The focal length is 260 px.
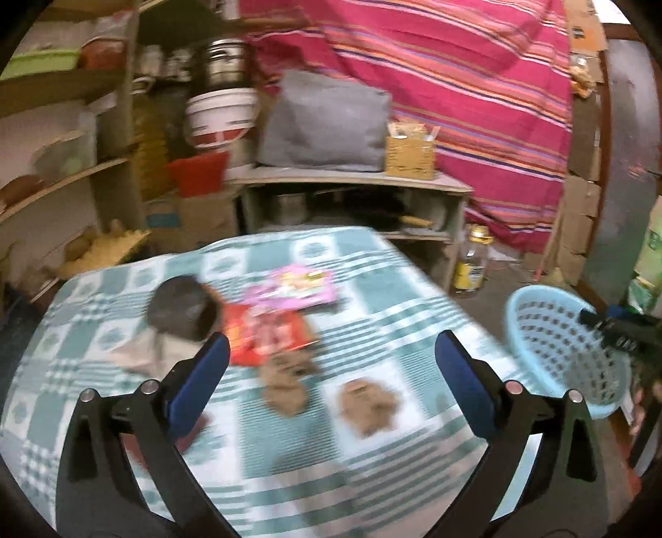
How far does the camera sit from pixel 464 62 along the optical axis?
0.796m

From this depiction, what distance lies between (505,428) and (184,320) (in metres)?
0.270

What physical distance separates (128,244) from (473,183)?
56.81 inches

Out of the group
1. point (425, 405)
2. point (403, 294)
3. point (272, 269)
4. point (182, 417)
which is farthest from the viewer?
point (272, 269)

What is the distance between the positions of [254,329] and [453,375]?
19.8 cm

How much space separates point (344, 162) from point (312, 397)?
77.0cm

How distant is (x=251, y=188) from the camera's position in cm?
80.4

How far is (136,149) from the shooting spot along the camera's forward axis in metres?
0.563

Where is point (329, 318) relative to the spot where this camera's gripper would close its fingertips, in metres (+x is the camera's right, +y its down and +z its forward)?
(-0.002, 0.032, 0.177)

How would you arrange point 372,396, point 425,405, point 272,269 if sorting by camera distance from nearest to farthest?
point 372,396 → point 425,405 → point 272,269

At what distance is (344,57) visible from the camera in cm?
85.0

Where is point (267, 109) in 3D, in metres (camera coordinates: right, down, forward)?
(-0.279, -0.680, 0.957)

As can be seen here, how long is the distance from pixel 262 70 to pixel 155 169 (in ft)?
2.132

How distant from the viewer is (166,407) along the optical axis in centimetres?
5.7

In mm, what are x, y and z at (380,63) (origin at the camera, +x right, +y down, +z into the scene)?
(208, -842, 824)

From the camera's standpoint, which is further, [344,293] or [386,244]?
[386,244]

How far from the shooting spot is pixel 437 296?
1.099ft

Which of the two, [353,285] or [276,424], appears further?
[353,285]

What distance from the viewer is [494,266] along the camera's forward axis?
136.7 cm

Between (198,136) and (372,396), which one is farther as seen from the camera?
(198,136)

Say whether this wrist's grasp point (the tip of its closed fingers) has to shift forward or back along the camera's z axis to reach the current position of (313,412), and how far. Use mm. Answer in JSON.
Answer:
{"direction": "forward", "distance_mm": 67}

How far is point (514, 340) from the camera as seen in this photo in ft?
0.746

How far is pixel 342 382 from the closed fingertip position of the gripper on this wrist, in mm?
126

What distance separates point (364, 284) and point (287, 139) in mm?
732

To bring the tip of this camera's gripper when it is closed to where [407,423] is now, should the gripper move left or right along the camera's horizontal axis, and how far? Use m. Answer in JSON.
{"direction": "right", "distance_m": 0.067}

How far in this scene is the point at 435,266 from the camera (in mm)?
1001

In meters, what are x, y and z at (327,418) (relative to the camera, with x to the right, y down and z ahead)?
(-0.003, 0.134, 0.192)
